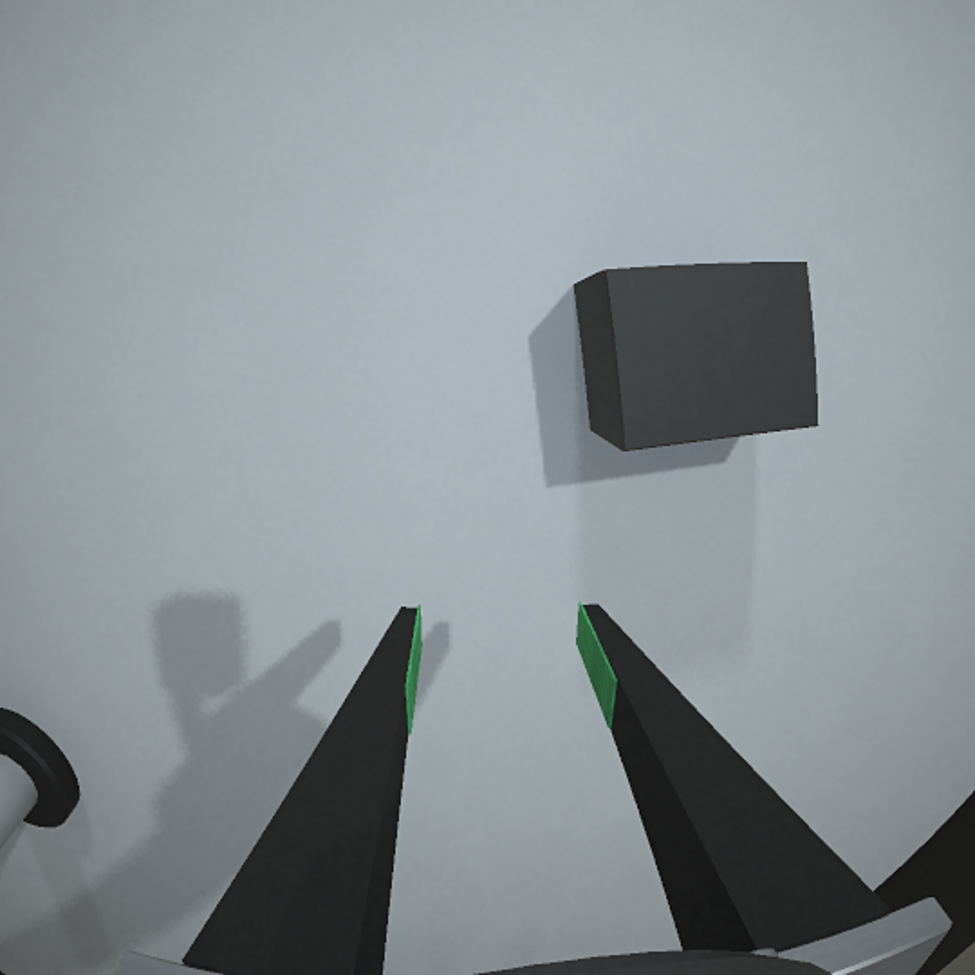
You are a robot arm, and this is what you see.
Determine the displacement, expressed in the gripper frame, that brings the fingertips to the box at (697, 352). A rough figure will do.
The TCP reaches the box at (697, 352) after a tool-frame translation of 0.07 m right, 0.07 m up and 0.05 m forward.
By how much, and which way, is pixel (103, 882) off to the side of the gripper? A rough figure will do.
For the fingers to line up with pixel (103, 882), the hand should shift 0.28 m left.
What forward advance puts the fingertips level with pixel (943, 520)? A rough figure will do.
The approach-axis offset between the TCP and pixel (943, 520) is 0.11 m.
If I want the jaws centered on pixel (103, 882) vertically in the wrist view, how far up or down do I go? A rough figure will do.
The gripper's vertical error to pixel (103, 882), expressed in its own frame, is 0.29 m down.
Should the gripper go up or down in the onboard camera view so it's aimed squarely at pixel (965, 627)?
In the gripper's camera frame, the direction toward pixel (965, 627) is down.
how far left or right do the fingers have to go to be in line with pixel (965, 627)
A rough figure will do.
The left/right displacement of pixel (965, 627) relative to the tool tip is 0.31 m right.
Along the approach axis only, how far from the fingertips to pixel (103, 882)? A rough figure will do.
Along the gripper's pointing direction, pixel (103, 882) lies ahead of the fingertips by 0.11 m.
